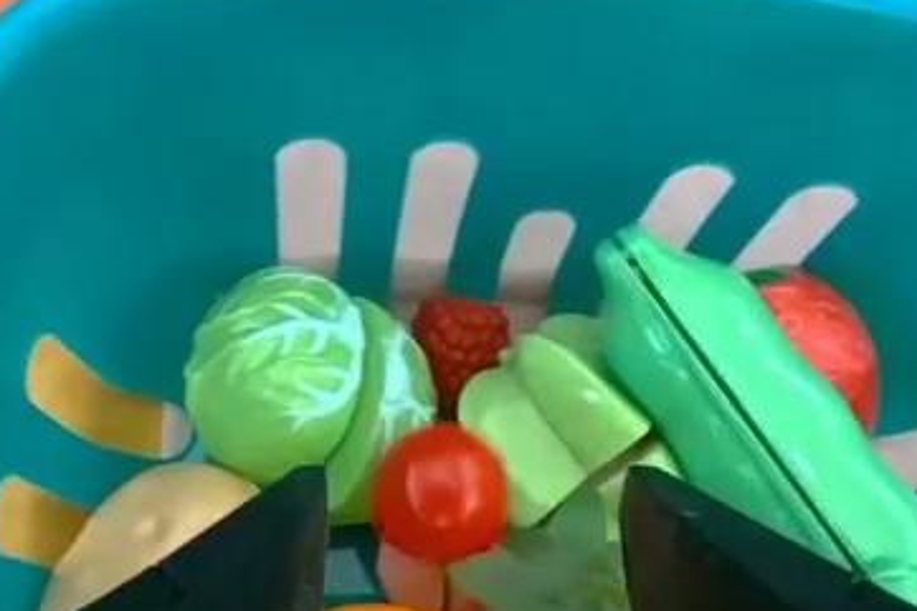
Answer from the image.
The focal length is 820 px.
- If the small red cherry tomato @ (439, 495) stays put and the green cabbage @ (279, 371) is nudged so they touch, which way is the green cabbage @ (279, 371) nudged, left or right, as the camera sees it?
= right
- Placing a thin print of this photo face up on a lightbox and looking down, which side would the pea pod @ (766, 432) appear on: right or left?
= right
- Moving the green cabbage @ (279, 371) only sideways to close the gap with the pea pod @ (766, 432), does it go right or left?
= right
